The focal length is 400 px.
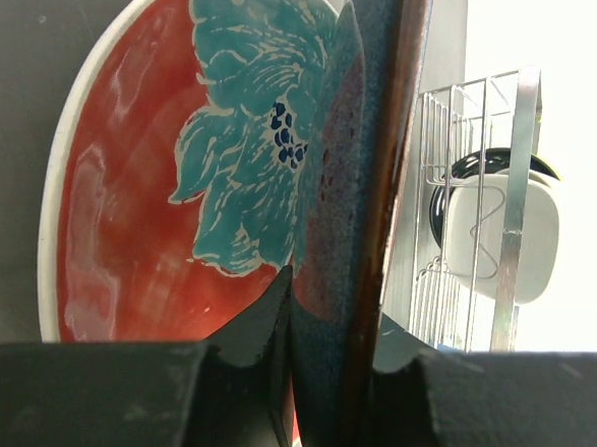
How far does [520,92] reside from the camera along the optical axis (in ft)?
0.949

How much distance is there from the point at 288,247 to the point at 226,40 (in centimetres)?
10.3

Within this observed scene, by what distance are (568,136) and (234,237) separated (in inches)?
26.02

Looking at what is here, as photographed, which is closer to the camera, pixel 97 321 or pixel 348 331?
pixel 348 331

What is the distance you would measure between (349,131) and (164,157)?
89mm

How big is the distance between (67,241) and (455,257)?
321 millimetres

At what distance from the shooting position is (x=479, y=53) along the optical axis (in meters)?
0.650

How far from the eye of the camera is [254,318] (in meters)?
0.094

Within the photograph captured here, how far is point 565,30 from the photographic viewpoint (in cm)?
58.6

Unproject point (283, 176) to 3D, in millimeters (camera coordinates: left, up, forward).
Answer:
(7, 23, 197)

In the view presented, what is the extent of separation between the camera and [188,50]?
130 millimetres

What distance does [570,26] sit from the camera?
583 mm

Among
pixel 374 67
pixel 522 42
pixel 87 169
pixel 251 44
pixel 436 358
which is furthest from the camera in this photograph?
pixel 522 42

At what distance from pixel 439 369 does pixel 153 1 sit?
0.379ft

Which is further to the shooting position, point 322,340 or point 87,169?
point 87,169

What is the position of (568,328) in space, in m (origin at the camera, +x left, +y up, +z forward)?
(-0.484, -0.189, 0.690)

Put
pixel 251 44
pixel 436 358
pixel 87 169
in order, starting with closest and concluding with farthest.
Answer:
pixel 436 358, pixel 87 169, pixel 251 44

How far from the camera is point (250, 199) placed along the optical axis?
7.01 inches

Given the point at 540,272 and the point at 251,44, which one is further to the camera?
the point at 540,272

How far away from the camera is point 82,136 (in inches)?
3.82

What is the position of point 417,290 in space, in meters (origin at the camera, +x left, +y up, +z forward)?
(-0.145, -0.081, 0.479)

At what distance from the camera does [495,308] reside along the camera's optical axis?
314 mm

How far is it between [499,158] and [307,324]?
417mm
